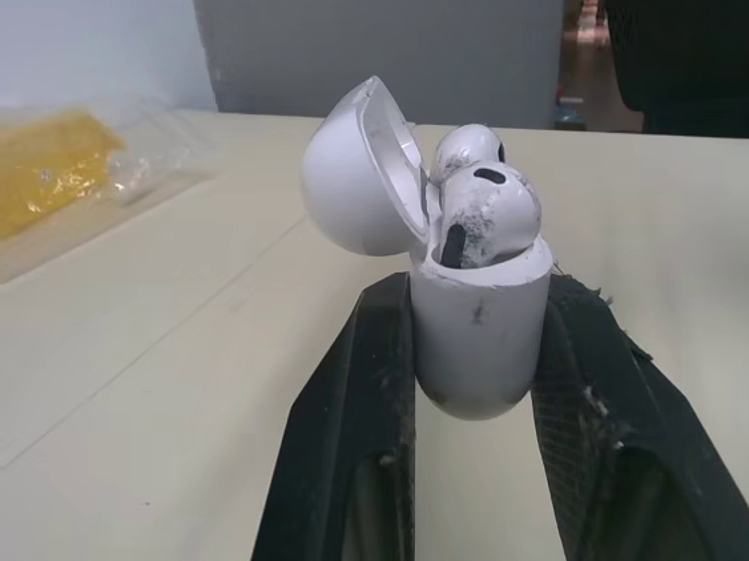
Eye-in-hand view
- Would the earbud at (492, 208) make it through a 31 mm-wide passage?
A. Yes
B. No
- A.
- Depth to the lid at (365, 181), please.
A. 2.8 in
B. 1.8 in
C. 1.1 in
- A.
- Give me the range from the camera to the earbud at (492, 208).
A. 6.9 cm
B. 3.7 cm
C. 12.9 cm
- A.
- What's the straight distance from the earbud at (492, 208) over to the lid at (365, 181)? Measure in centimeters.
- 1.7 cm
